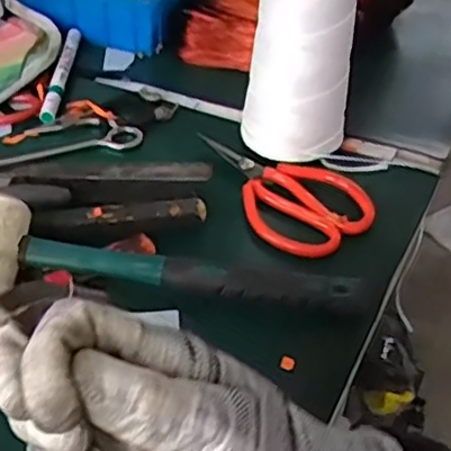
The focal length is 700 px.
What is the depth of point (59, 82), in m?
0.672
